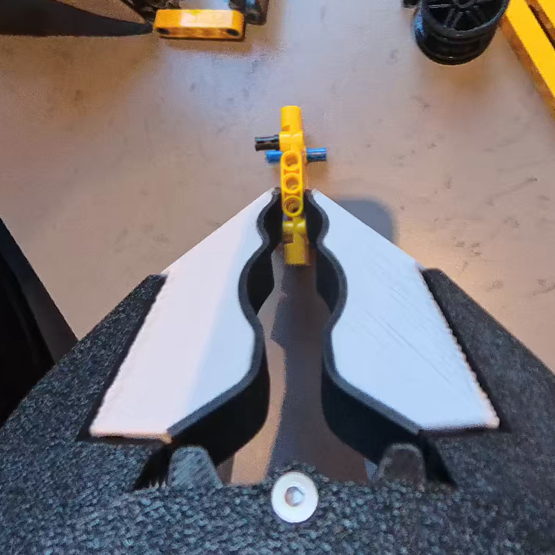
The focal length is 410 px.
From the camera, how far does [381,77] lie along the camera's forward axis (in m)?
0.156

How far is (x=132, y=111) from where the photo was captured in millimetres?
180

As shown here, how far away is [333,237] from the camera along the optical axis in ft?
0.356

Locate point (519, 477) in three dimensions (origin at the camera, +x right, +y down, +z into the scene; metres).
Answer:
(0.035, 0.028, 0.059)

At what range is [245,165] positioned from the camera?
0.168 metres

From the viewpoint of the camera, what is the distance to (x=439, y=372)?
0.074 m

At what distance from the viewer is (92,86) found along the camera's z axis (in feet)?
0.604

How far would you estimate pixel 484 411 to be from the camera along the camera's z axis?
6.7 cm

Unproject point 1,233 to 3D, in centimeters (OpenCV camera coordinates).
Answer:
(-19.2, -3.4, 29.6)

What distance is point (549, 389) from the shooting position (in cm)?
7.0

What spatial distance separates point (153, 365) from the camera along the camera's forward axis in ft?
0.252

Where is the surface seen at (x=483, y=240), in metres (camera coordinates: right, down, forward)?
(0.078, -0.015, 0.148)
